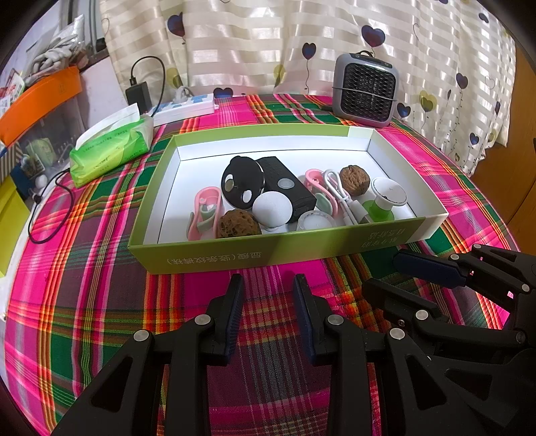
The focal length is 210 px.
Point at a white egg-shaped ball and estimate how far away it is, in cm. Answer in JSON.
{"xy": [272, 208], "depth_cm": 13.2}
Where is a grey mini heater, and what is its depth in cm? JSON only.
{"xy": [365, 82], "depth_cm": 25.8}
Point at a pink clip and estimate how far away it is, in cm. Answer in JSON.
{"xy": [209, 196], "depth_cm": 15.7}
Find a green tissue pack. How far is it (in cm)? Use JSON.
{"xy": [103, 153], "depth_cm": 20.4}
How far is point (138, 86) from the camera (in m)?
0.26
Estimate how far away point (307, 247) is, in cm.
12.4
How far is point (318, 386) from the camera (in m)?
0.09
